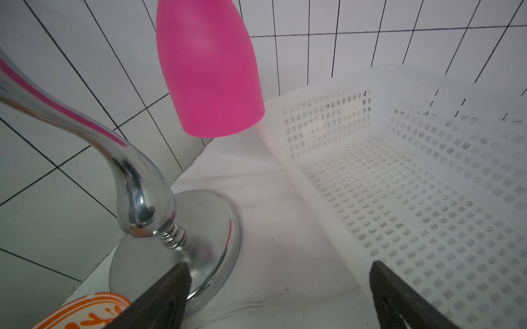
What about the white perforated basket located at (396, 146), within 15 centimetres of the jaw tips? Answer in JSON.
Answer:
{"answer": false}
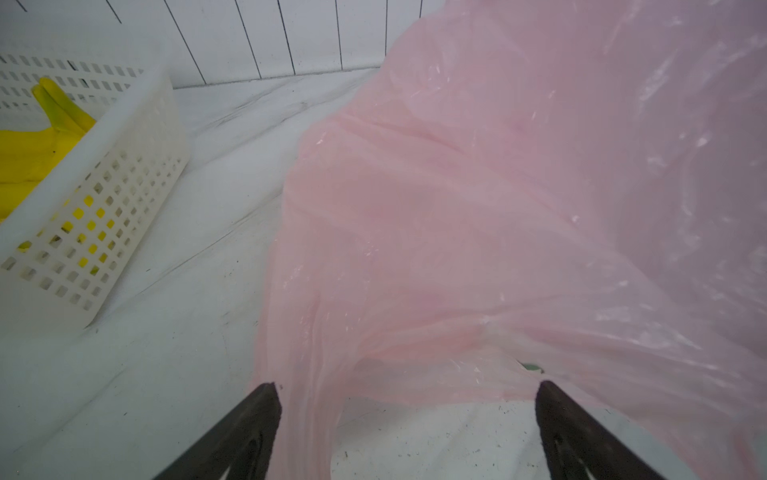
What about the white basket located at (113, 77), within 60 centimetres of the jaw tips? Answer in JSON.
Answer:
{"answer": true}
